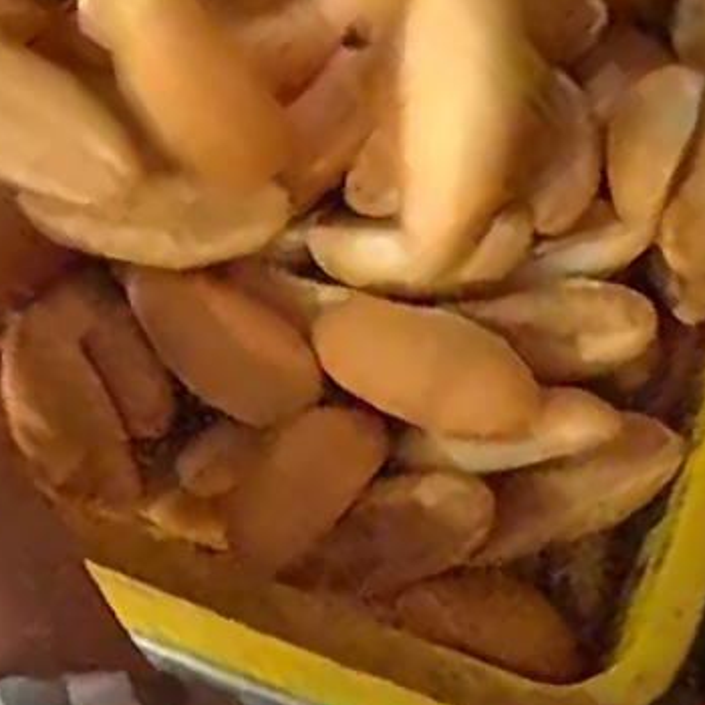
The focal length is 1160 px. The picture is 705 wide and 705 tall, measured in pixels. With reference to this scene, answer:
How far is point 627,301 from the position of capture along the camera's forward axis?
456 millimetres

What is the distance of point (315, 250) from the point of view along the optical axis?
48.8 cm

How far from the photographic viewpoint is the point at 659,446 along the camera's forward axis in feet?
1.44

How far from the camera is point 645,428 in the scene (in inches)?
17.29

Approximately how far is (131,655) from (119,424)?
0.390ft

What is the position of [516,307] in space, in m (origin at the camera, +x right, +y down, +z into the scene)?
(0.067, -0.018, 0.471)

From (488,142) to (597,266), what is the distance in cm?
11.5

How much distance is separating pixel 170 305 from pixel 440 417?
113 millimetres

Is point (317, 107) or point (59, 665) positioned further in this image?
point (317, 107)

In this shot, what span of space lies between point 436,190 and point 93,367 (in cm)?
15.2

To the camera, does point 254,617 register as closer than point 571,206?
Yes

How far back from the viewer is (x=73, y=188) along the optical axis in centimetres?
41.9

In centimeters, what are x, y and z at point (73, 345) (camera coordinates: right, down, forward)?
(-10.5, -0.3, 44.8)

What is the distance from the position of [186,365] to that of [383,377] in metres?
0.08

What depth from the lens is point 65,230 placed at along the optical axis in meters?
0.44

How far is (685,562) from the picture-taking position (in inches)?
15.40

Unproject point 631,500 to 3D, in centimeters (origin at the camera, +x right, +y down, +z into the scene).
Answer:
(10.7, 5.7, 44.1)

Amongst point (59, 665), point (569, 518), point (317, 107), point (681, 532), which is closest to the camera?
point (59, 665)

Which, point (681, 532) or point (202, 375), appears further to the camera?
point (202, 375)

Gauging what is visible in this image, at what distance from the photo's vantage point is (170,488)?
452 mm

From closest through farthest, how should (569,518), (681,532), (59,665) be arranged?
(59,665), (681,532), (569,518)

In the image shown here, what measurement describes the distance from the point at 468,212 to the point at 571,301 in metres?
0.09

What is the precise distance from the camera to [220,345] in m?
0.45
